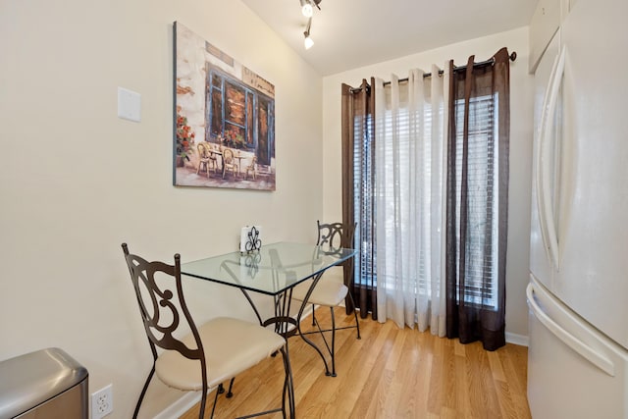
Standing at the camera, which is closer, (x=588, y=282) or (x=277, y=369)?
(x=588, y=282)

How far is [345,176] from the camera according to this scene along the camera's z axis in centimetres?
271

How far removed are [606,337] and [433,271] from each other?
1.59 meters

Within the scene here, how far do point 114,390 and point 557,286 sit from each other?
1945 millimetres

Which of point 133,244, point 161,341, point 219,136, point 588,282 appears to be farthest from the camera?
point 219,136

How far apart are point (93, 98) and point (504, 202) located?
262 centimetres

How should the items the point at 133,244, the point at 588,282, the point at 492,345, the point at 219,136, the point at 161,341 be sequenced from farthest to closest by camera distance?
the point at 492,345 → the point at 219,136 → the point at 133,244 → the point at 161,341 → the point at 588,282

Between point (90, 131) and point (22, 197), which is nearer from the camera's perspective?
point (22, 197)

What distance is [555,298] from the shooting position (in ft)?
3.64

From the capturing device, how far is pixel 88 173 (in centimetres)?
113

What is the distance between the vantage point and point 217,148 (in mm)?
1688

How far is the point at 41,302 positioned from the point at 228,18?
6.05 feet

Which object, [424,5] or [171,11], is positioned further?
[424,5]

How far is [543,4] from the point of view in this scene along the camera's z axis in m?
1.66

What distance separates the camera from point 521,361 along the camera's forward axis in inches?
78.1

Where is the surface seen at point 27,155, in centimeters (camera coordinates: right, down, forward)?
(-102, -19, 97)

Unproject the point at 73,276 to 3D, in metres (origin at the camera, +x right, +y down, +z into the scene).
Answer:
(-0.97, 0.27, 1.09)

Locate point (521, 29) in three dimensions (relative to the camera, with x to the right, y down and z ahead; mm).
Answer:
(1643, -1422, 2145)

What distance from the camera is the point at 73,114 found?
1.08 meters

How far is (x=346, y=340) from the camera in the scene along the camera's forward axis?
226 cm

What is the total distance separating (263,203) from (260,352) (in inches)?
46.6

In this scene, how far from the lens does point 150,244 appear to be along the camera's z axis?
1365 mm

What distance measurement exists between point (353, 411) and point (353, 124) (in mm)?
2321
